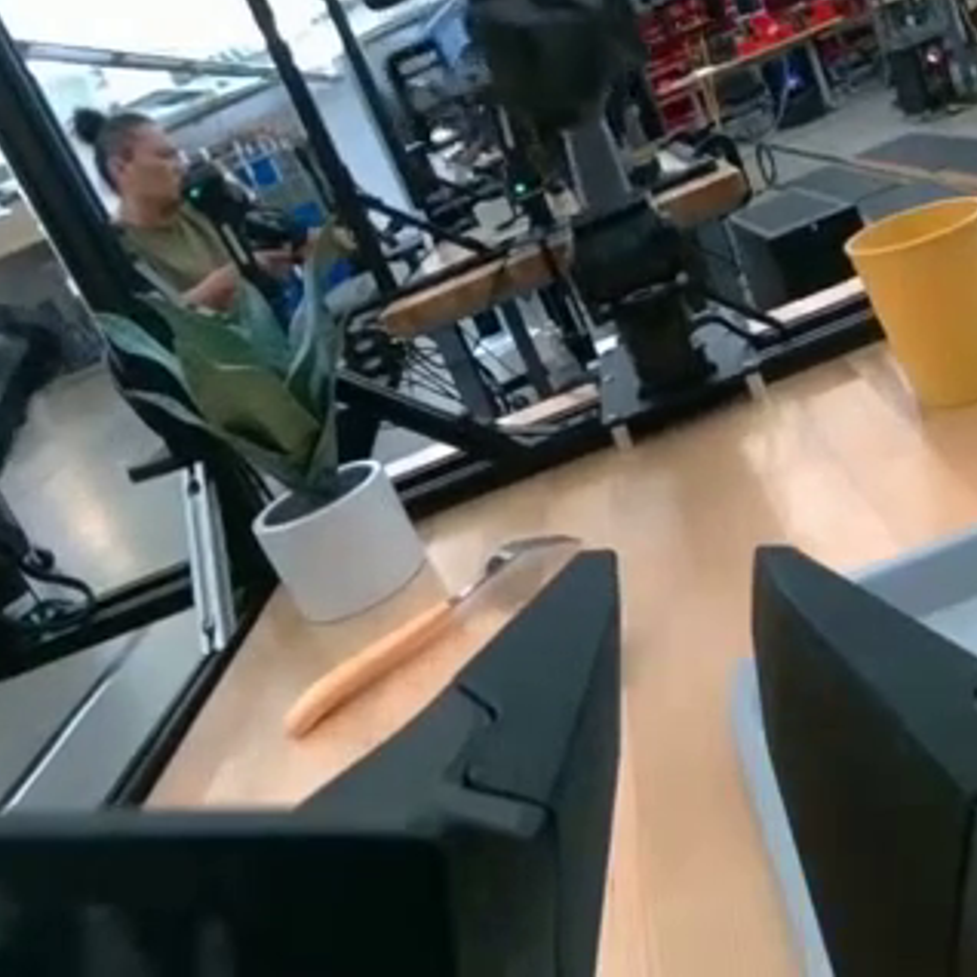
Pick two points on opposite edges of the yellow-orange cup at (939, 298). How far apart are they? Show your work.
True span ≈ 12.3 cm
Edge pixels: (910, 210), (973, 400)
Span in pixels = √((973 - 910)² + (400 - 210)²) = 200 px
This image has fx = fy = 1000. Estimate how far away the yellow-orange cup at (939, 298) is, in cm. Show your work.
Depth = focal length · true span / span in pixels = 1000 · 12.3 / 200 = 61.5 cm
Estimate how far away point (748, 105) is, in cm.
515.8
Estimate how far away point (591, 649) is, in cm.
7.9
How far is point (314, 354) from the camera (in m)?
0.664
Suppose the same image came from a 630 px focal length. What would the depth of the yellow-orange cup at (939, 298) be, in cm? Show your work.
Depth = focal length · true span / span in pixels = 630 · 12.3 / 200 = 38.7 cm
